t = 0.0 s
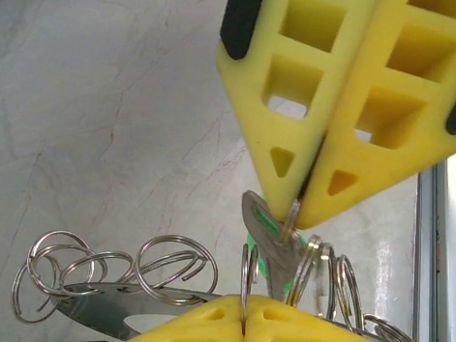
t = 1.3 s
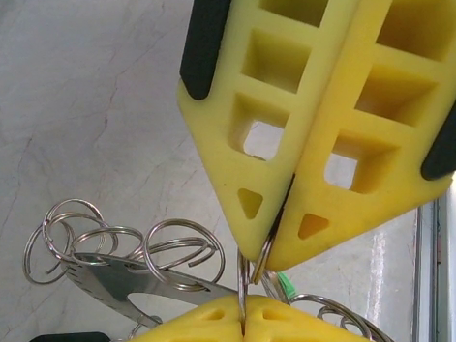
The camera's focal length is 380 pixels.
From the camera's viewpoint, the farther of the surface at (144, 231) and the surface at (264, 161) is the surface at (144, 231).
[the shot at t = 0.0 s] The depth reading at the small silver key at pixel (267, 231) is 9.4 centimetres.
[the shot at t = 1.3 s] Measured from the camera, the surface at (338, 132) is 6.4 centimetres away.
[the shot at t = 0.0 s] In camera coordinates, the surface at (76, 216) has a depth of 26.2 centimetres.
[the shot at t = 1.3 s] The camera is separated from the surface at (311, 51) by 6.1 centimetres.
